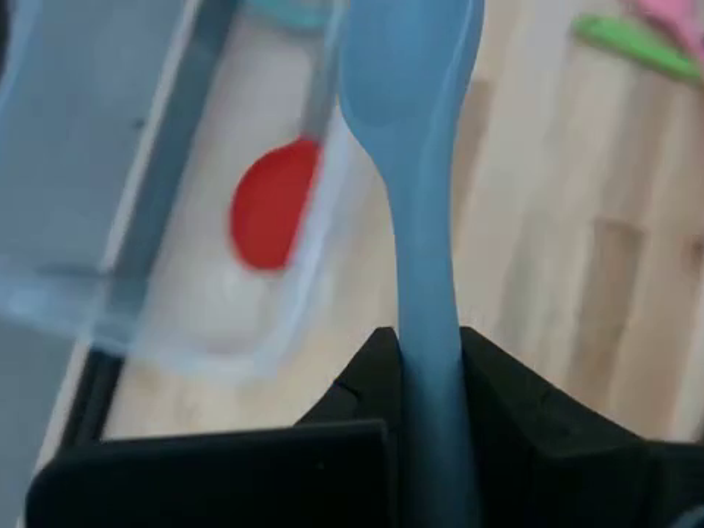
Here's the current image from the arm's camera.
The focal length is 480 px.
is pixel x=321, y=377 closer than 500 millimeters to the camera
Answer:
Yes
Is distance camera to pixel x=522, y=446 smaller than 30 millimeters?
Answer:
No
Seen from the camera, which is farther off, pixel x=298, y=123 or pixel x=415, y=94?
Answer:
Pixel x=298, y=123
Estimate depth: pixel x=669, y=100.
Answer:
Around 332 millimeters
